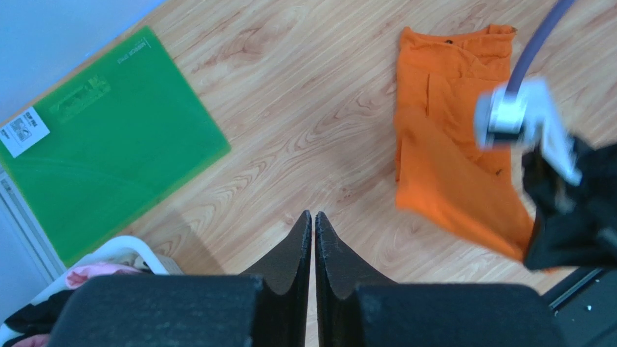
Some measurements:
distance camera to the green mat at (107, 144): 505 mm.
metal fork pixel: No metal fork visible.
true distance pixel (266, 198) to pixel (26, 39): 418 mm.
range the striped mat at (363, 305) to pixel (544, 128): Not in frame.
